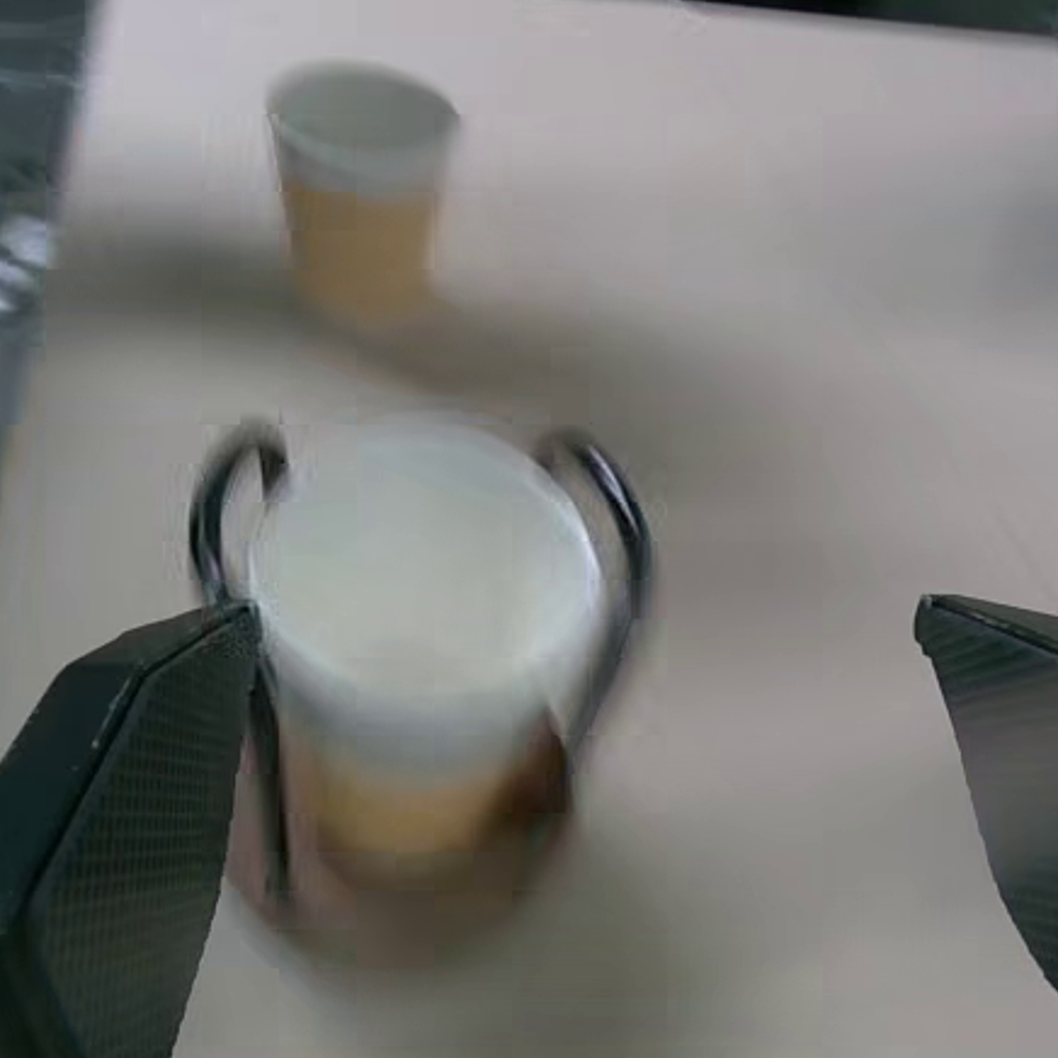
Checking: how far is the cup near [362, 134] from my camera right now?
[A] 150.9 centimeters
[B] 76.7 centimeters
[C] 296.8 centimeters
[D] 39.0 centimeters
[D] 39.0 centimeters

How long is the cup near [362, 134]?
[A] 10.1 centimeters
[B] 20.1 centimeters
[A] 10.1 centimeters

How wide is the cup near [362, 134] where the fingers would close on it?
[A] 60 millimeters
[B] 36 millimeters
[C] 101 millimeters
[A] 60 millimeters

